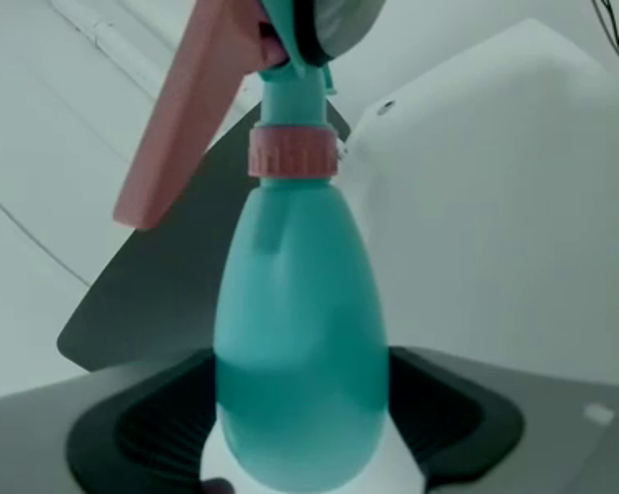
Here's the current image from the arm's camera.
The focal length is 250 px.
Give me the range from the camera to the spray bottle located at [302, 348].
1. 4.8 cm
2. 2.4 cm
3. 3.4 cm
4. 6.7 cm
4. 6.7 cm
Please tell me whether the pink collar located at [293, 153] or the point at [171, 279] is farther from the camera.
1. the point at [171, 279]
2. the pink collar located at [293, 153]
1. the point at [171, 279]
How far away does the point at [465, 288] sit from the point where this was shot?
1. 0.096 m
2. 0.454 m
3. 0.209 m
3. 0.209 m
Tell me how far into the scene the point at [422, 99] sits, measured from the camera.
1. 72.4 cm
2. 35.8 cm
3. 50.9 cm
3. 50.9 cm
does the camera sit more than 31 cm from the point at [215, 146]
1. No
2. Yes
2. Yes
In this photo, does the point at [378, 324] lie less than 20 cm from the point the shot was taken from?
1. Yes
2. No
1. Yes
